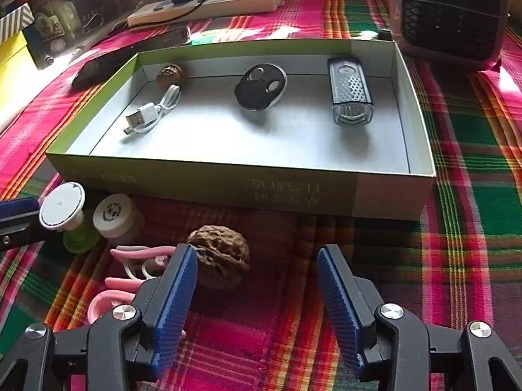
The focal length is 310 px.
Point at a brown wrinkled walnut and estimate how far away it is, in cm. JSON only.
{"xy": [221, 248], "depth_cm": 13.0}
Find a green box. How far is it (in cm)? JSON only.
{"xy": [286, 157], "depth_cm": 19.7}
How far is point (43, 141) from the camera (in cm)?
27.4
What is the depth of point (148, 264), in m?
0.14
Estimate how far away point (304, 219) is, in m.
0.16
